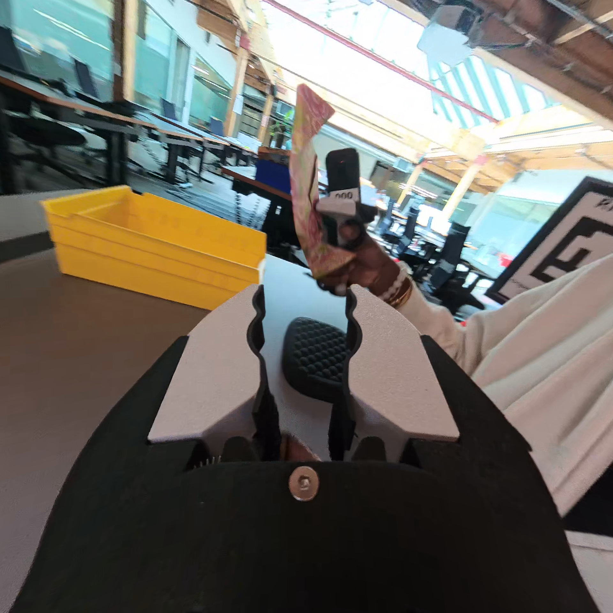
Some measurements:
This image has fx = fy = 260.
range the surface at (55, 54) to the black-and-white marker sign located at (570, 242) - 622 cm.
range the surface at (151, 299) to the surface at (240, 238) - 23 cm.
range the surface at (89, 32) to the surface at (549, 127) - 748 cm.
range the surface at (392, 52) to the surface at (275, 178) - 489 cm.
